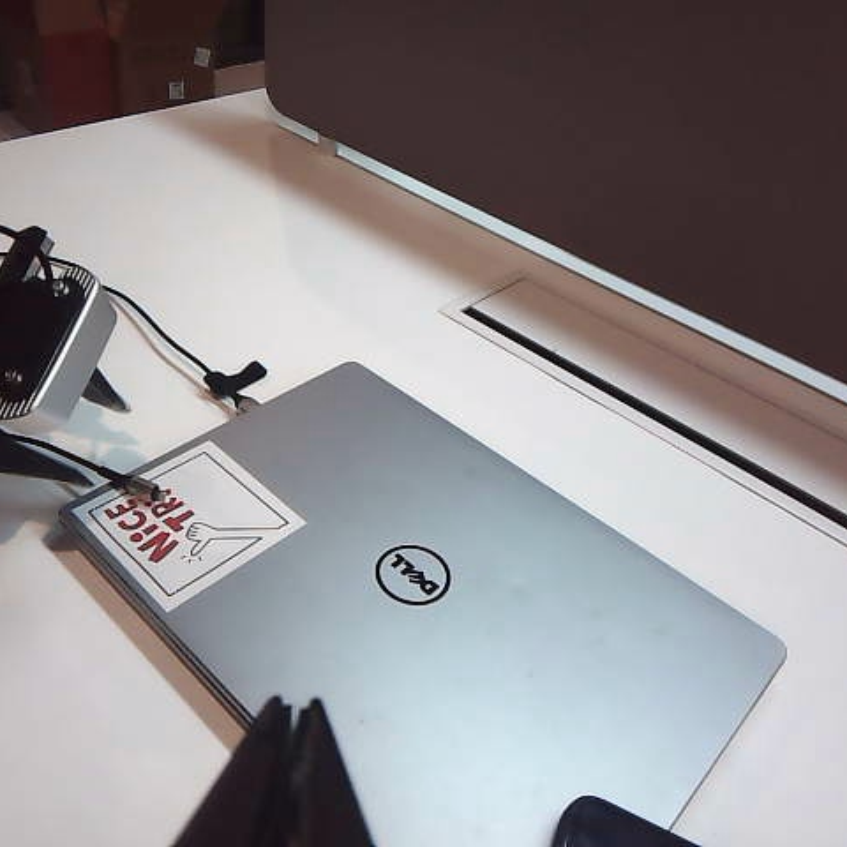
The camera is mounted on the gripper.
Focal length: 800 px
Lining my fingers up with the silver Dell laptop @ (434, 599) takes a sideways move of 3.5 cm to the right.
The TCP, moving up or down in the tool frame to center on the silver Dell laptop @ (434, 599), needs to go 21.4 cm down.
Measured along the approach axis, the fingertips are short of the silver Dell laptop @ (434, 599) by 24.4 cm.
